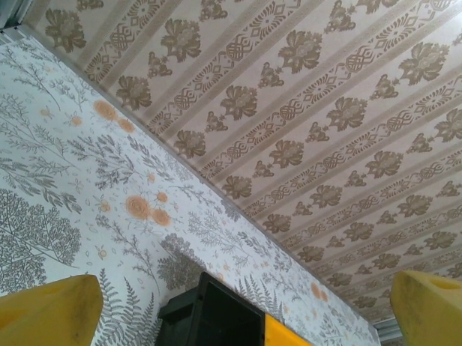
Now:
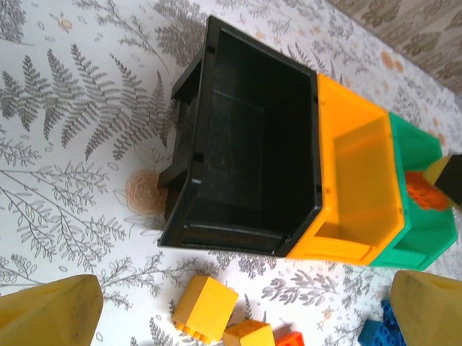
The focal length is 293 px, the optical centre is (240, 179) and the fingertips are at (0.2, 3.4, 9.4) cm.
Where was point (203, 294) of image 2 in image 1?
out of view
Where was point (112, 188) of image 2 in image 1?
out of view
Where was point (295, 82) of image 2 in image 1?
[249, 318]
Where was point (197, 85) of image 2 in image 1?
[184, 318]
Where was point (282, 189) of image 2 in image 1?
out of view
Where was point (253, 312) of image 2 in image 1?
out of view
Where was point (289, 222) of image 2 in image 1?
out of view
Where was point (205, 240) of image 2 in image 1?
out of view
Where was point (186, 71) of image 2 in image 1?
[175, 299]
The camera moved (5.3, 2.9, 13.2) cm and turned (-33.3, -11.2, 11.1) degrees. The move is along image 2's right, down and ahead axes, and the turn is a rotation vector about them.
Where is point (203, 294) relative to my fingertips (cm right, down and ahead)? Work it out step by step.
In image 1: out of view, so can't triangulate
Depth ≈ 22.3 cm
Right of the camera = (x - centre x) * depth / focal length = (203 - 240) * 22.3 / 293 = -2.8 cm
Down from the camera = (y - centre y) * depth / focal length = (294 - 179) * 22.3 / 293 = 8.8 cm
From the fingertips = (right, down, depth) - fingertips = (-2.8, 8.8, 22.3) - (0.2, 3.4, 9.4) = (-3.0, 5.4, 12.9) cm
Would the fingertips close on that exact spot? no
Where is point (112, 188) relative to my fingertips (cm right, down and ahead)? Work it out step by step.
In image 1: out of view, so can't triangulate
Depth ≈ 23.5 cm
Right of the camera = (x - centre x) * depth / focal length = (112 - 240) * 23.5 / 293 = -10.3 cm
Down from the camera = (y - centre y) * depth / focal length = (188 - 179) * 23.5 / 293 = 0.7 cm
From the fingertips = (right, down, depth) - fingertips = (-10.3, 0.7, 23.5) - (0.2, 3.4, 9.4) = (-10.5, -2.7, 14.1) cm
Would the fingertips close on that exact spot? no
